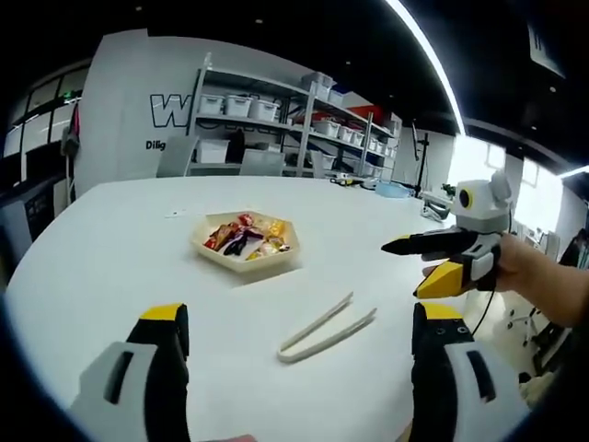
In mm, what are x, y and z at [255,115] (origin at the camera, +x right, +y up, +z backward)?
(-510, 1251, -2028)

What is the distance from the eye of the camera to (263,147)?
2.61 meters

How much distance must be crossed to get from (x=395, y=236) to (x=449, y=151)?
5.42 meters

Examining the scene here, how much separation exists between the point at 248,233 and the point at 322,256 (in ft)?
0.50

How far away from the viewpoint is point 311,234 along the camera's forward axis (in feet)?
1.54

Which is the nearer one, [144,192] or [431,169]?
[144,192]

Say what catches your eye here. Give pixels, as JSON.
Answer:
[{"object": "white table", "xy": [109, 249]}]

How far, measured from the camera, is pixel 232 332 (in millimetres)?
180

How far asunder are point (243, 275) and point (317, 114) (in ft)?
11.50

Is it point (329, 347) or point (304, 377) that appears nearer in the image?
point (304, 377)

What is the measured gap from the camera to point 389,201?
112.7 cm

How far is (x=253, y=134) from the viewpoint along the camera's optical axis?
2.68 meters

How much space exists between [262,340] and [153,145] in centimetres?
272.4

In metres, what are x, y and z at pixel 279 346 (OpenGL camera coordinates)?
(-0.019, -0.128, -0.167)

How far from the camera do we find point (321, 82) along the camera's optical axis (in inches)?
92.25

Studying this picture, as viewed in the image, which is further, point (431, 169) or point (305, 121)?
point (431, 169)

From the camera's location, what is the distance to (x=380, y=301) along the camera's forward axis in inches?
10.37

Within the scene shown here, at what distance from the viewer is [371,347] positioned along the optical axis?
0.18 m
